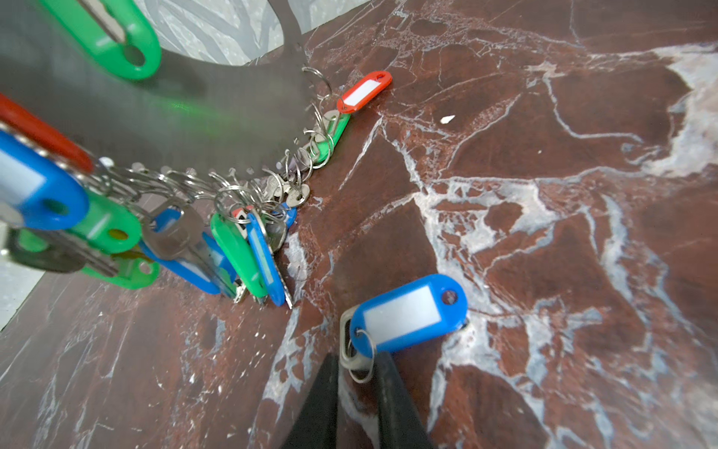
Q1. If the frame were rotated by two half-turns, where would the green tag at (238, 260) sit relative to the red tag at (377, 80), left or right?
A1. Left.

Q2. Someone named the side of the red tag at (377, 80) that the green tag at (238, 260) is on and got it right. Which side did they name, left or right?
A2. Left.

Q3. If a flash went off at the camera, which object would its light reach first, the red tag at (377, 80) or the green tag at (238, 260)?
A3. The green tag.

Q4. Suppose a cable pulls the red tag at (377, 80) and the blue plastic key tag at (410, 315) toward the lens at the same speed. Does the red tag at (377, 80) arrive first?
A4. No.

